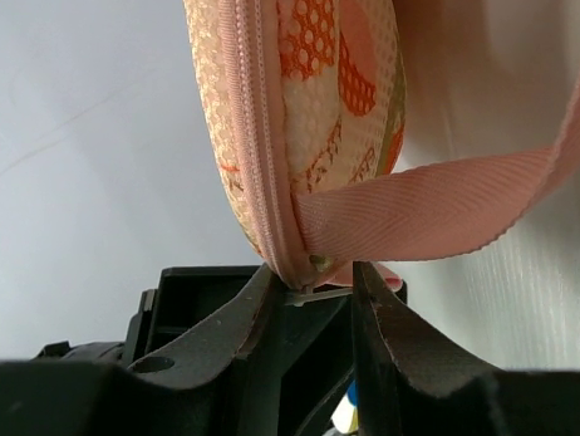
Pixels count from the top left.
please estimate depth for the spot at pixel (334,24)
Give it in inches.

4 in

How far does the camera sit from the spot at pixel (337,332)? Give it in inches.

8 in

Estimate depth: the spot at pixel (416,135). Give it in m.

0.18 m

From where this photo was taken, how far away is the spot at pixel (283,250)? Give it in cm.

11 cm

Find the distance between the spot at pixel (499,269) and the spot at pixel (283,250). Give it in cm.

9 cm

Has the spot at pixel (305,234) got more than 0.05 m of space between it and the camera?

Yes

